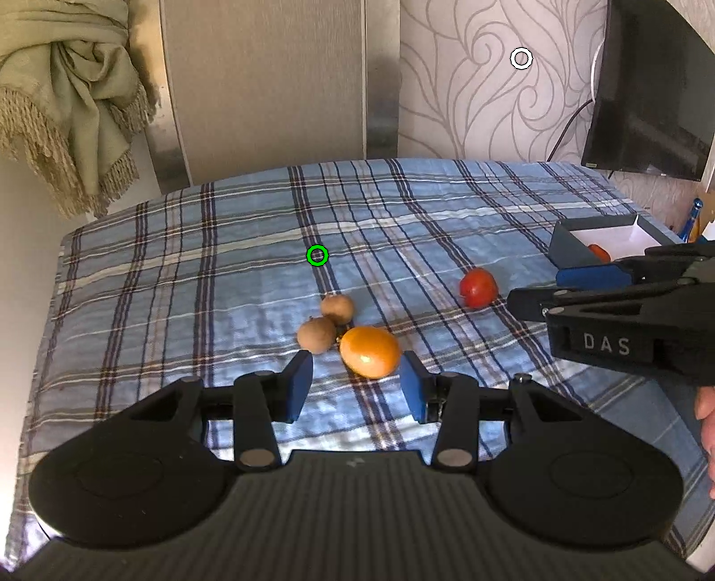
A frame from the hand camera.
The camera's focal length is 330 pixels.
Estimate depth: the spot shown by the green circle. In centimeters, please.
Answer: ~30.8cm
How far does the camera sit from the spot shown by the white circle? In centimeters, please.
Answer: ~49.2cm
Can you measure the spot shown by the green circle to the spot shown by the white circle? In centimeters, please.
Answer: ~58.0cm
